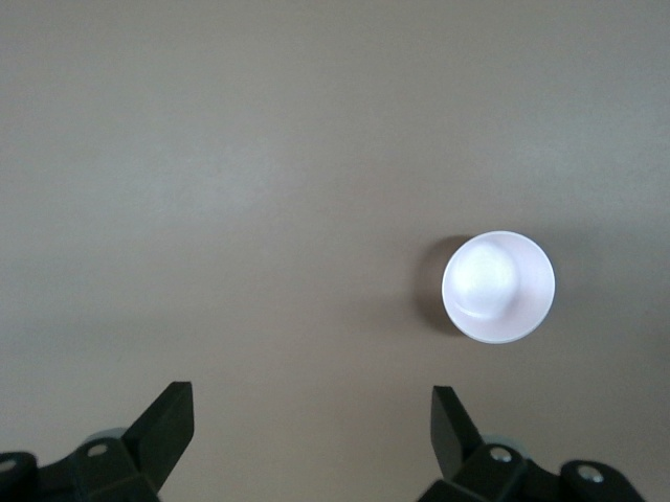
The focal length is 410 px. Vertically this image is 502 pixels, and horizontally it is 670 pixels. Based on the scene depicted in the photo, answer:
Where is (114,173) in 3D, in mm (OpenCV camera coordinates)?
(-261, -96, 471)

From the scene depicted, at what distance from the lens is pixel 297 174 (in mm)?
466

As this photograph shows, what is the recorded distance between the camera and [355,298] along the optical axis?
1.572ft

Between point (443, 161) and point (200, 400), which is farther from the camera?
point (200, 400)

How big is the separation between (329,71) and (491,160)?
0.687 ft

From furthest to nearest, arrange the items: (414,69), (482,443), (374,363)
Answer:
(374,363), (414,69), (482,443)

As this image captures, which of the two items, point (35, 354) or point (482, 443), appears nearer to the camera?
point (482, 443)

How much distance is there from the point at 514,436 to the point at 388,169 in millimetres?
356

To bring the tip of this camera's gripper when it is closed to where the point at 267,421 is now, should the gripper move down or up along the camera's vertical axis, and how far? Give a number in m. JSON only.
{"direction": "down", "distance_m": 0.142}

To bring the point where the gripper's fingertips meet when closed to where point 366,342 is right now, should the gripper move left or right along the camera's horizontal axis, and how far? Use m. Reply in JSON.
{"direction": "right", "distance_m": 0.044}

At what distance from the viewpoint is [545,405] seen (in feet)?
1.60

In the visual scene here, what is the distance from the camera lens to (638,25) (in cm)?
44.2

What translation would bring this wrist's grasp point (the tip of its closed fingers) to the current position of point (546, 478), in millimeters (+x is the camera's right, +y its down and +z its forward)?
(64, -4, -60)

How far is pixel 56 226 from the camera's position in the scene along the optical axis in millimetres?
478

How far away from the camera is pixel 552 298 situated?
0.43 m

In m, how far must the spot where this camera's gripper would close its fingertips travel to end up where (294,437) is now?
0.37

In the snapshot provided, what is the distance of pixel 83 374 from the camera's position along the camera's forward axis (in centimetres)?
49.6

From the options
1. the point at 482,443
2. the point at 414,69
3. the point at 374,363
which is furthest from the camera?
the point at 374,363

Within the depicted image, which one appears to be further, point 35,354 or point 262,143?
point 35,354

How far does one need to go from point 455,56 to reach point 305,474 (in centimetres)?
52.6

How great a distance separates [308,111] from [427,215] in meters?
0.18

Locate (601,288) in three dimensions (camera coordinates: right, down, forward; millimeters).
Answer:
(309, 38, 472)

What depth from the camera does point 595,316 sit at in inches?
18.72

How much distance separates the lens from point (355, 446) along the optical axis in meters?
0.50

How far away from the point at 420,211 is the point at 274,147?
182mm

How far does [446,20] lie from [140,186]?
0.40m

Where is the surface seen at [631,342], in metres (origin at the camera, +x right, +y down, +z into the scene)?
(0.348, 0.103, 0.477)
